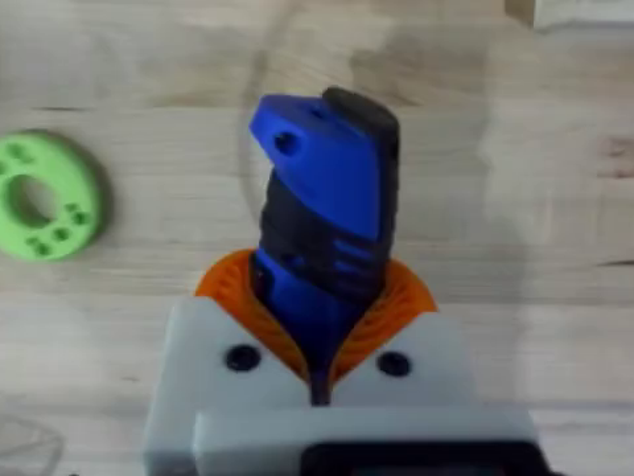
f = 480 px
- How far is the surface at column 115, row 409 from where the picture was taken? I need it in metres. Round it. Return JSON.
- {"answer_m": 0.40}
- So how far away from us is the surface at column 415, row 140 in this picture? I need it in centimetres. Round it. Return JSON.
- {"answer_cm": 31}
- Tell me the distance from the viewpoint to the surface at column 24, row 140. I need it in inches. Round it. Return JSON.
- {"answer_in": 12}
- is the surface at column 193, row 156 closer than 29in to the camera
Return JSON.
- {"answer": true}
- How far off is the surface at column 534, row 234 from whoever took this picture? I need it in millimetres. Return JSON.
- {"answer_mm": 333}
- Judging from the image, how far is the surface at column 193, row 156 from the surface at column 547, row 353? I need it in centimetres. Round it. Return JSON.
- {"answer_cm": 29}
